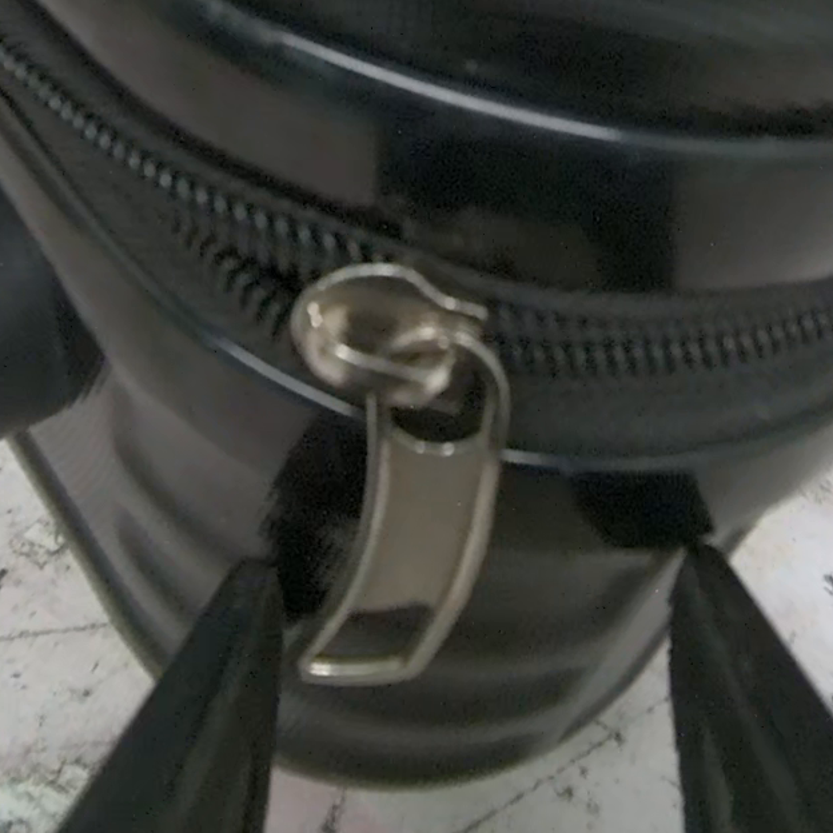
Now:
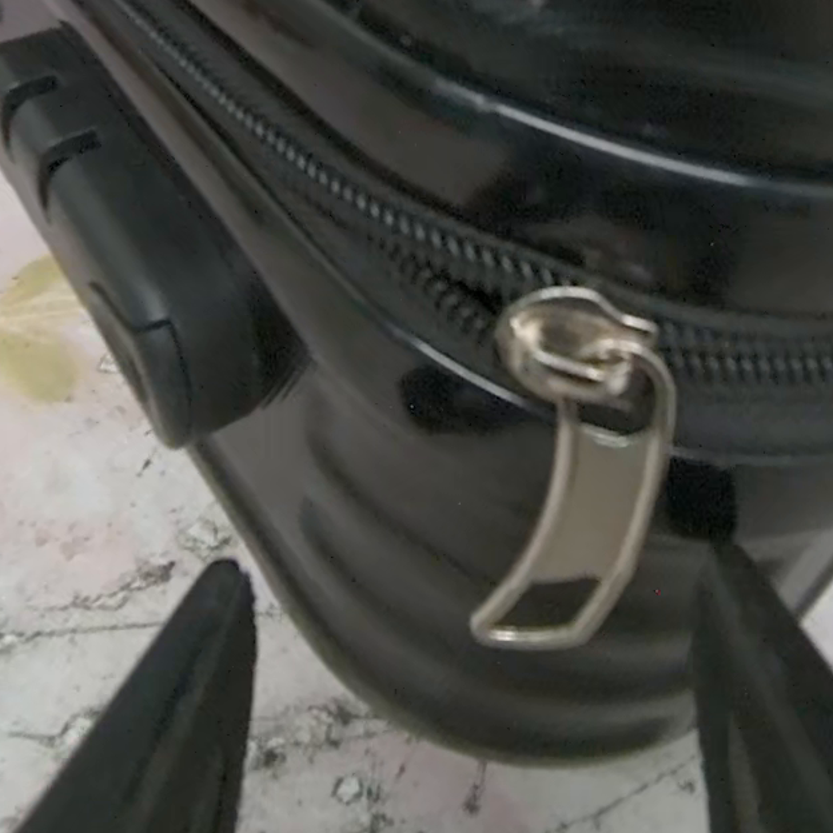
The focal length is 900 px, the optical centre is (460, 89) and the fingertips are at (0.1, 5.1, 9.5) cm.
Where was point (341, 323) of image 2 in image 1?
[129, 309]
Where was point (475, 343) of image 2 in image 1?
[271, 334]
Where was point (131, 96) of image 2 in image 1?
out of view
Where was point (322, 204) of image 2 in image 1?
[93, 164]
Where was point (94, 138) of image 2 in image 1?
out of view
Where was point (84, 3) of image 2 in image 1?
out of view
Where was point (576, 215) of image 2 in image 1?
[389, 174]
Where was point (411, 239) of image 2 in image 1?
[193, 206]
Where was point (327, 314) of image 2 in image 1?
[115, 297]
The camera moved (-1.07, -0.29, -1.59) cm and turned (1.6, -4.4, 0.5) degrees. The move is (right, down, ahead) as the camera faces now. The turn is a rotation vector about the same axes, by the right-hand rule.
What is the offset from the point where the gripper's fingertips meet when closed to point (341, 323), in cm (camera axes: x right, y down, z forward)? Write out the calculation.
Same point in image 1: (129, 309)
Lens distortion: small
With the camera's turn undone = (129, 309) rotated by (-1.6, 4.4, -0.5) degrees = (205, 333)
Shift in x = 205 - 341 = -136 px
Pixels from centre = 205 - 460 = -255 px
Depth = (focal length * move right - pixels from centre * move ahead) / shift = (900 * (-1.07) - (-255) * (-1.59)) / (-136) = (-963 - 405.45) / (-136) = -1368.45 / (-136) = 10.1 cm
Right of the camera: about -1.3 cm
Down from the camera: about 2.4 cm
Offset = (right, down, depth) - fingertips = (-1.3, 2.4, 10.1) - (0.1, 5.1, 9.5) = (-1.4, -2.7, 0.6) cm
Would closing now pinch that exact spot? no
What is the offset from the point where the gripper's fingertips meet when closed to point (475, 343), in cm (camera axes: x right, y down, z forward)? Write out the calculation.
Same point in image 1: (271, 334)
Lens distortion: small
With the camera's turn undone = (271, 334) rotated by (-1.6, 4.4, -0.5) degrees = (343, 359)
Shift in x = 343 - 475 = -132 px
Pixels from centre = 343 - 460 = -117 px
Depth = (focal length * move right - pixels from centre * move ahead) / shift = (900 * (-1.07) - (-117) * (-1.59)) / (-132) = (-963 - 186.03) / (-132) = -1149.03 / (-132) = 8.7 cm
Right of the camera: about 0.1 cm
Down from the camera: about 2.3 cm
Offset = (right, down, depth) - fingertips = (0.1, 2.3, 8.7) - (0.1, 5.1, 9.5) = (0.0, -2.8, -0.8) cm
Would closing now pinch that exact spot? no
